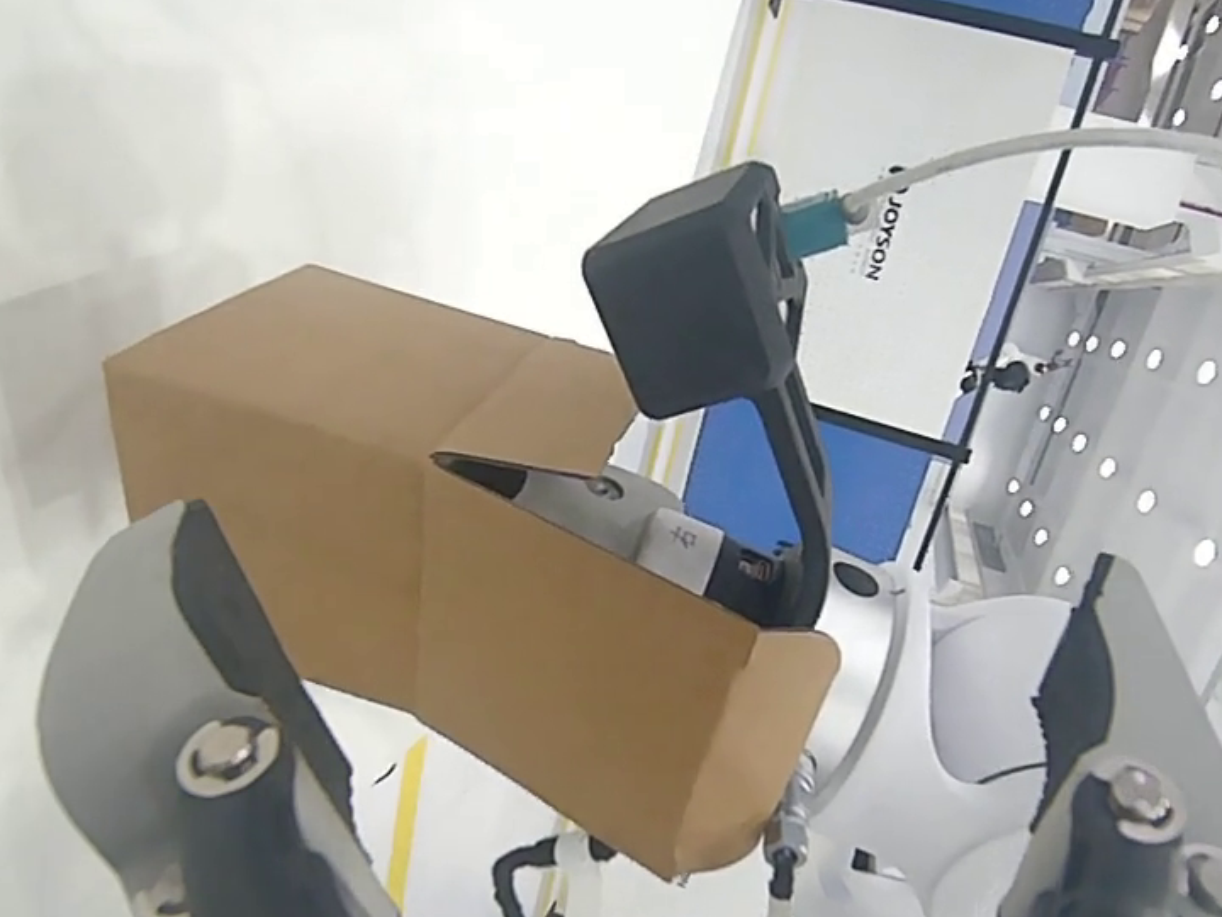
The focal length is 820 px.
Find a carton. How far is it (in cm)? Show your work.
Position in the image: (279, 416)
Opposite edges: (145, 339), (810, 715)
Apparent span = sqrt((810 - 145)**2 + (715 - 339)**2) = 764 px
Real span ~ 17.5 cm
Depth = focal length * real span / apparent span = 820 * 17.5 / 764 = 18.8 cm
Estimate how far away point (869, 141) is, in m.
2.862
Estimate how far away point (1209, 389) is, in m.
6.371
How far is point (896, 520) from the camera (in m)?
3.153
